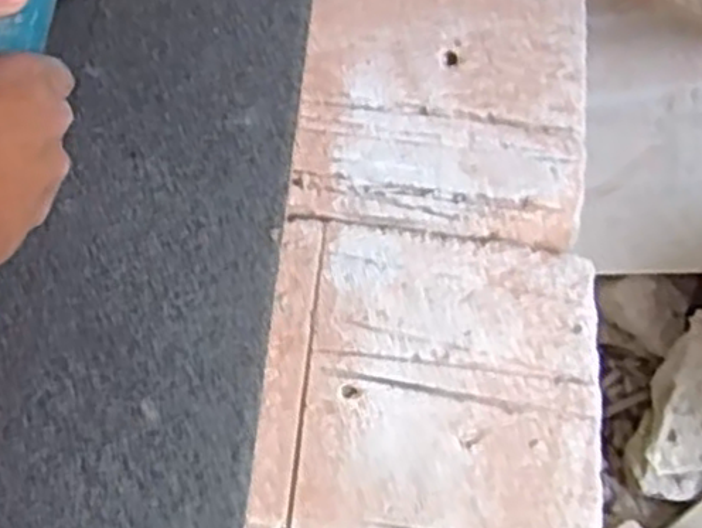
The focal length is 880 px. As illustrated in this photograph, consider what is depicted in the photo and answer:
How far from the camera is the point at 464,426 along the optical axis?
0.471m

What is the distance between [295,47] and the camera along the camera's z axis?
49.6 centimetres

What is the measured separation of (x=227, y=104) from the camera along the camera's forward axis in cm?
48.1

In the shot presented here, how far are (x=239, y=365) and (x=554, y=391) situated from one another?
0.528ft

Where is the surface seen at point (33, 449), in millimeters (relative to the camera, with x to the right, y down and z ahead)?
(-155, 91, 419)

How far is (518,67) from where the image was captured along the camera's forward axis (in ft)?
1.727

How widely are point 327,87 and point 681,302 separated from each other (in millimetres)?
302

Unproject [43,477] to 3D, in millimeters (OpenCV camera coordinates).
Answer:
(-149, 103, 417)

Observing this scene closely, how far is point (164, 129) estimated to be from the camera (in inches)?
18.52

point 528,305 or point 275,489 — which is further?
point 528,305

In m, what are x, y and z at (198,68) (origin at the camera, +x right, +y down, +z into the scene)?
(-0.086, -0.110, 0.484)

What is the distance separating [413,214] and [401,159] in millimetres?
32

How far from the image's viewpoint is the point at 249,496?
1.454 feet

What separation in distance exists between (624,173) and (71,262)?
0.399 metres

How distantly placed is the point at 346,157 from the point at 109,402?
0.606 feet

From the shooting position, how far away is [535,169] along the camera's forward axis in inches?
20.26

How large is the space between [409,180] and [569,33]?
138 millimetres

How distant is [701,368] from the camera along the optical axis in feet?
2.031

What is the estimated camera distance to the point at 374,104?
19.97 inches
